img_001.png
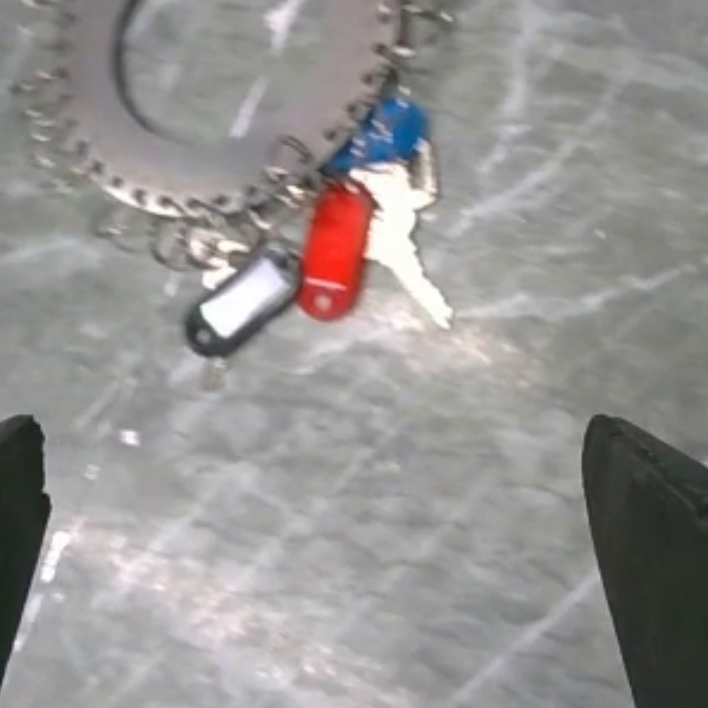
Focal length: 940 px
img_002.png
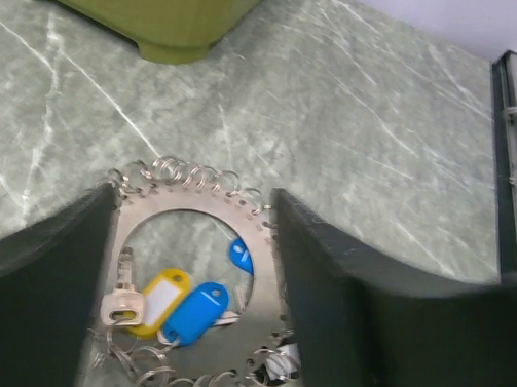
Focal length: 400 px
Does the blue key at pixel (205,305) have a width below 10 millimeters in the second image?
Nope.
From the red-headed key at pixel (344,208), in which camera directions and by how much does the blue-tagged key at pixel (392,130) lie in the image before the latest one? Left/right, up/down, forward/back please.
Right 16 millimeters; up 26 millimeters; back 0 millimeters.
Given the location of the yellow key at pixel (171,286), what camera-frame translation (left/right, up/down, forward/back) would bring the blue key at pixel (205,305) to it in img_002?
Left 21 millimeters; up 9 millimeters; forward 6 millimeters.
